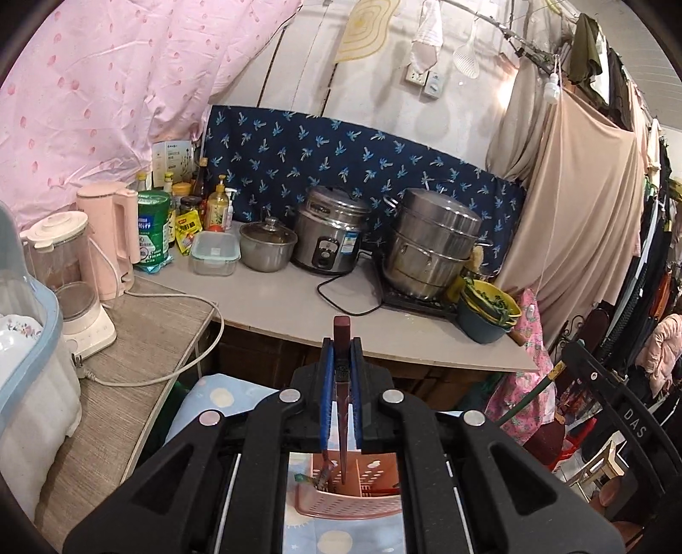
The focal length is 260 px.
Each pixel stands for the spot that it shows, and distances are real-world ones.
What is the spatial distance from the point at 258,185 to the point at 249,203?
95 millimetres

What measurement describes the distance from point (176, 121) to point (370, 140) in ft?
2.430

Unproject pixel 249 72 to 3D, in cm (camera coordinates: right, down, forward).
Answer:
(-40.5, -89.8, 84.2)

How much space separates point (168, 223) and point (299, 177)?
0.565m

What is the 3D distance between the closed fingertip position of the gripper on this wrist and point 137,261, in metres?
0.524

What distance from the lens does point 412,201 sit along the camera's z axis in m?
0.753

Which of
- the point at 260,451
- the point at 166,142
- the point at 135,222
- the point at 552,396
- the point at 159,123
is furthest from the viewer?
the point at 552,396

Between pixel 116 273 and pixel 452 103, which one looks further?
pixel 452 103

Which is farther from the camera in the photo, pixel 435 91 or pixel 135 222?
pixel 435 91

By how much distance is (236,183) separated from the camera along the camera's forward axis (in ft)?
3.344

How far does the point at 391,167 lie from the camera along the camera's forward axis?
970 mm

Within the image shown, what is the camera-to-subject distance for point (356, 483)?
0.249 metres

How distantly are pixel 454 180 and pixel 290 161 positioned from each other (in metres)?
0.688

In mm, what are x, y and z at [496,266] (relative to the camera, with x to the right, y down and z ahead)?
(701, -48, 1042)

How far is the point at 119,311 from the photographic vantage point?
40.9cm

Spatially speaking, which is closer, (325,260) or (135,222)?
(135,222)

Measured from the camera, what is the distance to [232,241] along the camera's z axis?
29.97 inches

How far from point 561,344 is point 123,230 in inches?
73.51

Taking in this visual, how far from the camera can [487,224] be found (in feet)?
3.361

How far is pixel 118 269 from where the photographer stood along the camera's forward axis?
422 mm

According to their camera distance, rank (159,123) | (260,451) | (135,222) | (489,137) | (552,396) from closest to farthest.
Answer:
(260,451) < (135,222) < (159,123) < (552,396) < (489,137)

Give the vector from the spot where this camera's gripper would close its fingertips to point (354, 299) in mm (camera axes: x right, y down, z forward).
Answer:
(38, 36, 677)

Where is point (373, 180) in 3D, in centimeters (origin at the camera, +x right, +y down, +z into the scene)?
(12.4, -38.7, 99.5)

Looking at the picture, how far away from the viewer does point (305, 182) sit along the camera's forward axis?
100.9cm

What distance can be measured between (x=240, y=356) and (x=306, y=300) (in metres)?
0.296

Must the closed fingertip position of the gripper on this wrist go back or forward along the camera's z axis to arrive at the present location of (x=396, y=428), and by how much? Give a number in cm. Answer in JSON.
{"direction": "back", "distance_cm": 6.1}

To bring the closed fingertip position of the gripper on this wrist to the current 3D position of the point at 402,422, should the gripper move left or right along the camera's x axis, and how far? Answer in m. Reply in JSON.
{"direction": "right", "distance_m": 0.018}
